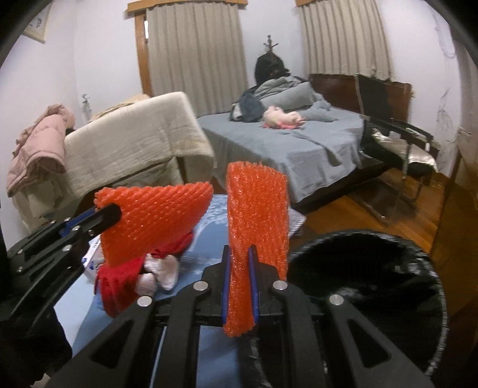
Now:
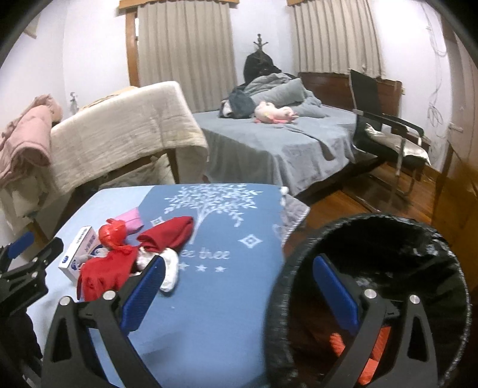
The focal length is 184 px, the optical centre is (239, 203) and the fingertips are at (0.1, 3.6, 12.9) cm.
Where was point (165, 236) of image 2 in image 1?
[167, 245]
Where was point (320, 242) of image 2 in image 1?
[301, 256]
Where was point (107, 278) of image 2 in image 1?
[121, 278]
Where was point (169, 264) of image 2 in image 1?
[170, 269]
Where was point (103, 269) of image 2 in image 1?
[117, 271]
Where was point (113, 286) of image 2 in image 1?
[125, 284]
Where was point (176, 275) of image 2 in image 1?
[176, 277]
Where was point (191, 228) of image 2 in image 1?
[191, 237]
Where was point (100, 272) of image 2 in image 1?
[115, 273]
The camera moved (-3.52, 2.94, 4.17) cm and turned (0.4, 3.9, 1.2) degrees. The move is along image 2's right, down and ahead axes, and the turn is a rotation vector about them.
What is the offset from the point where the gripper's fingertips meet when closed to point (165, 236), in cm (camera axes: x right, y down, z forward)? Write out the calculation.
Match in image 1: (167, 245)
Lens distortion: too large to triangulate
Depth by eye ≈ 22.8 cm
Right of the camera ≈ -9.8 cm
Down from the camera ≈ 4.3 cm
Offset = (right, down, depth) − fingertips = (-9.8, 4.3, 22.8) − (0.1, 3.6, 12.9) = (-9.9, 0.7, 9.9) cm
Between the fingers? no
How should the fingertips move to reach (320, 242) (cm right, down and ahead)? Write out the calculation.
Match in image 1: (301, 256)
Lens distortion: too large to triangulate
Depth by eye ≈ 24.7 cm
Right of the camera ≈ 11.9 cm
Down from the camera ≈ 5.7 cm
Offset = (right, down, depth) − fingertips = (11.9, 5.7, 24.7) − (0.1, 3.6, 12.9) = (11.8, 2.1, 11.8) cm
Between the fingers? no
